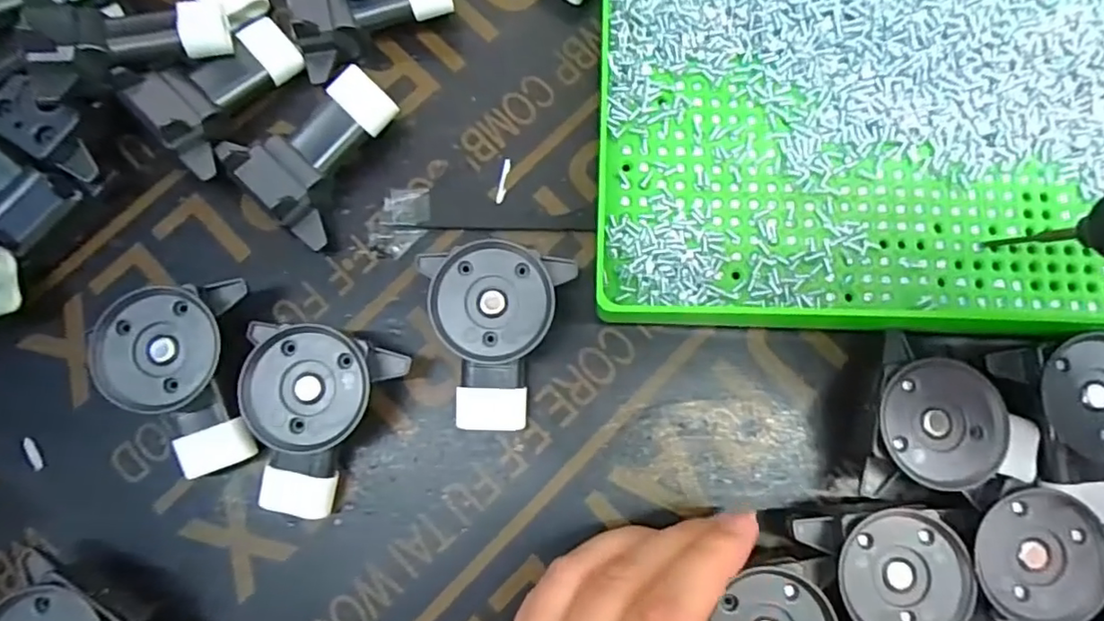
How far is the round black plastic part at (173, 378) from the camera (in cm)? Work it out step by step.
Opposite edges: (186, 284), (186, 479)
True size: about 7.0 cm
Size in pixels = 479 - 284 = 195 px
Focal length: about 590 px
Depth = focal length * true size / size in pixels = 590 * 7.0 / 195 = 21.2 cm
